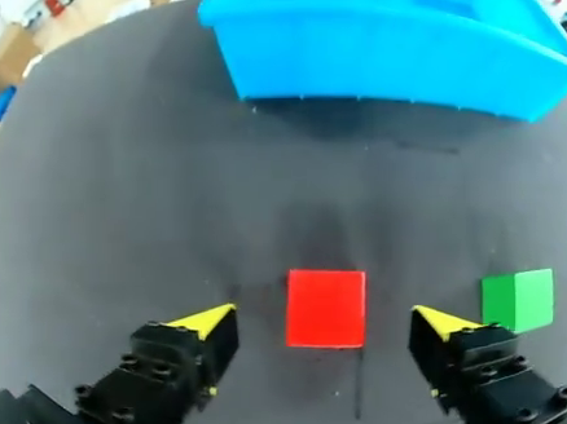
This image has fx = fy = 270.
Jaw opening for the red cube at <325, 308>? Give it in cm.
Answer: About 3.0 cm, judging by the image.
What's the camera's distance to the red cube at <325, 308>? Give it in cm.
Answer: That's 9.7 cm.
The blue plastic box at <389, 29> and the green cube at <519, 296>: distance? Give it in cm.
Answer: I'd say 13.7 cm.
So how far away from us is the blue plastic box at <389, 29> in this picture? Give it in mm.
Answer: 102 mm.
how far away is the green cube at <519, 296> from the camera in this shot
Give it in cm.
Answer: It's roughly 9.9 cm from the lens.
